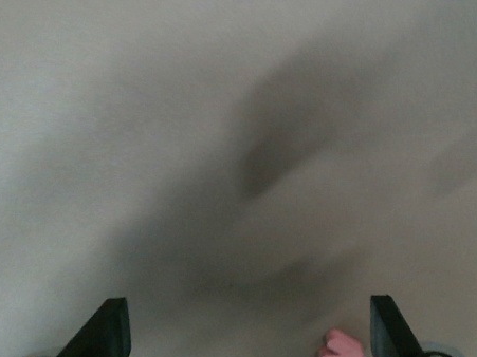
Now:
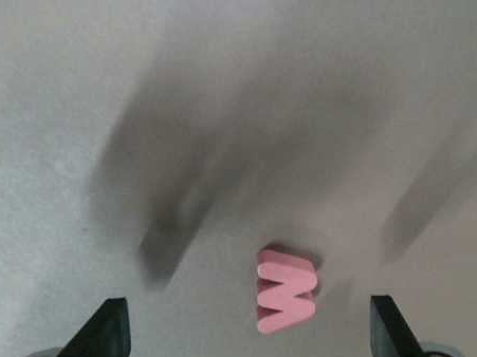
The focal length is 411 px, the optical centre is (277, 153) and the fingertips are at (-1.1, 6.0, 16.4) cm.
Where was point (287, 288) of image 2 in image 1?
out of view
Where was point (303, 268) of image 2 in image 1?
[356, 349]
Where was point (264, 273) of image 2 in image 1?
[331, 345]
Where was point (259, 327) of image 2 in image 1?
out of view
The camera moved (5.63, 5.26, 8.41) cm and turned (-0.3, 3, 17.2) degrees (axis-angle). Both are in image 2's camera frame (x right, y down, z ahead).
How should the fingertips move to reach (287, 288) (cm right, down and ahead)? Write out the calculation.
In image 1: out of view, so can't triangulate
Estimated depth ≈ 16.0 cm
Right of the camera = (x - centre x) * depth / focal length = (287 - 277) * 16.0 / 411 = 0.4 cm
Down from the camera = (y - centre y) * depth / focal length = (288 - 153) * 16.0 / 411 = 5.3 cm
Offset = (right, down, depth) - fingertips = (0.4, 5.3, 16.0) - (-1.1, 6.0, 16.4) = (1.5, -0.7, -0.4) cm
Is that point where the fingertips would close? yes
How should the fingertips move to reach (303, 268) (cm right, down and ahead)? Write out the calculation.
In image 1: (356, 349)
Lens distortion: small
With the camera's turn undone = (356, 349) rotated by (0.3, -3, -17.2) degrees = (387, 316)
Parallax in x = 387 - 303 = 84 px
Pixels from centre = 387 - 277 = 110 px
Depth = (focal length * move right - pixels from centre * move ahead) / parallax = (411 * 5.63 - 110 * 8.41) / 84 = (2313.93 - 925.1) / 84 = 1388.83 / 84 = 16.5 cm
Right of the camera = (x - centre x) * depth / focal length = (303 - 277) * 16.5 / 411 = 1.0 cm
Down from the camera = (y - centre y) * depth / focal length = (268 - 153) * 16.5 / 411 = 4.6 cm
Offset = (right, down, depth) - fingertips = (1.0, 4.6, 16.5) - (-1.1, 6.0, 16.4) = (2.1, -1.4, 0.1) cm
Is that point where the fingertips would close? maybe
